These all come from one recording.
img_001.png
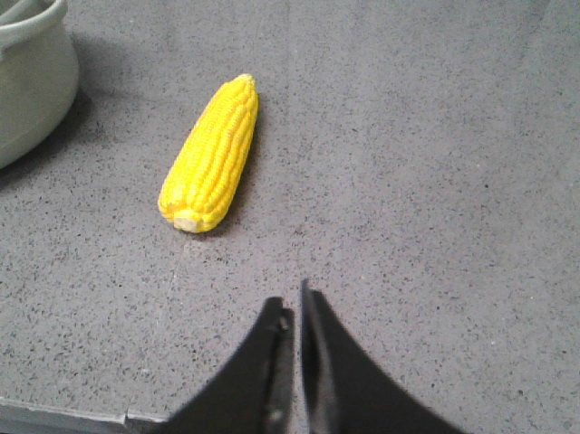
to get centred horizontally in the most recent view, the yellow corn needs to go right.
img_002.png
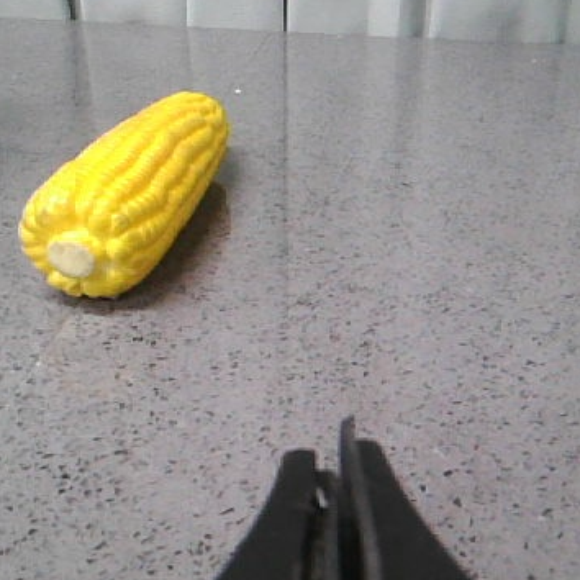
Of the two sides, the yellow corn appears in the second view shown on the left.
